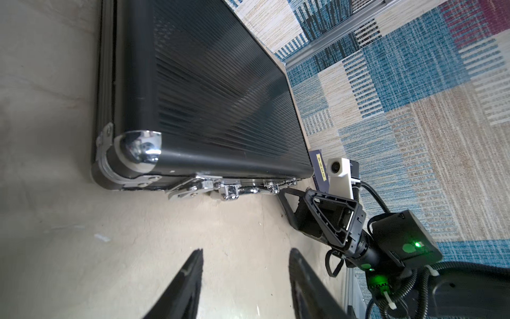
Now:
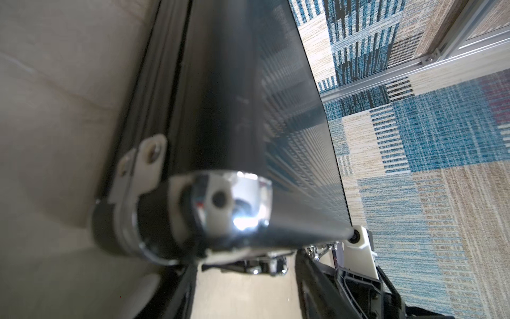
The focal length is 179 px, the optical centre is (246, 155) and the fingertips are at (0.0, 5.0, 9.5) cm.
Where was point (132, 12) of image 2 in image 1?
[81, 27]
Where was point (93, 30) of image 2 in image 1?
[57, 49]
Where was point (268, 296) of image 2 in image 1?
[239, 219]
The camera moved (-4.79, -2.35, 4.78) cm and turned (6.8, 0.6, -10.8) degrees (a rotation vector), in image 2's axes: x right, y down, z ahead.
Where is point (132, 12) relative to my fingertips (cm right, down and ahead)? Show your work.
Match in image 1: (81, 27)
Lens distortion: small, but non-square pixels can throw off triangulation
Depth ≈ 9.7 cm
Right of the camera ≈ -6.2 cm
Down from the camera ≈ -7.3 cm
From the fingertips = (right, down, depth) - fingertips = (-6.2, -7.3, 9.7) - (0.0, 5.0, 9.5) = (-6.2, -12.3, 0.2) cm
Would the fingertips close on that exact spot? no
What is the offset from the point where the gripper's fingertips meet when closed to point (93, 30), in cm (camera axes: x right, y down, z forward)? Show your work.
Match in image 1: (57, 49)
Lens distortion: small, but non-square pixels can throw off triangulation
Depth ≈ 7.9 cm
Right of the camera ≈ -6.8 cm
Down from the camera ≈ -5.1 cm
From the fingertips = (right, down, depth) - fingertips = (-6.8, -5.1, 7.9) - (0.0, 5.0, 9.5) = (-6.8, -10.1, -1.6) cm
Would the fingertips close on that exact spot? no
